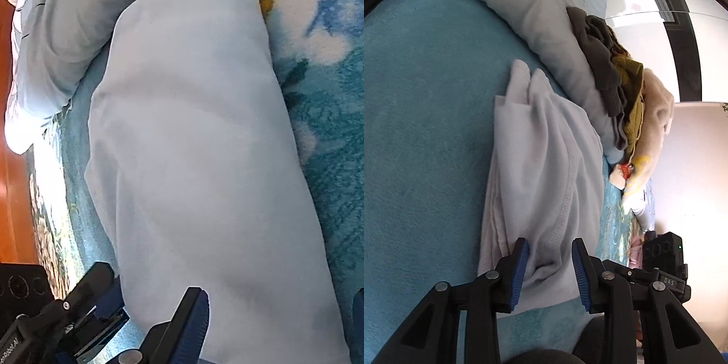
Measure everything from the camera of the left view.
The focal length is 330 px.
Camera distance of the spot at pixel (85, 244)? Reply in plain English.
That's 448 millimetres.
Of the spot at pixel (324, 314) and the spot at pixel (171, 285), which lies nearer to the camera? Reply in plain English.
The spot at pixel (324, 314) is nearer the lens.
How far back from the lens is the spot at pixel (316, 217)? Reply in plain English.
Maybe 127 millimetres.
What depth would a depth sensor at the camera report for the spot at pixel (82, 252)? Reply in plain English.
Depth: 472 millimetres.
how far is it the spot at pixel (289, 357) to the spot at pixel (82, 252)
Reply in plain English.
Estimated: 400 millimetres.
the depth at the spot at pixel (209, 99)? Reply in plain English.
It's roughly 142 millimetres from the lens.
How much distance separates the camera from the spot at pixel (289, 357)? Reply in plain English.
That's 125 millimetres.
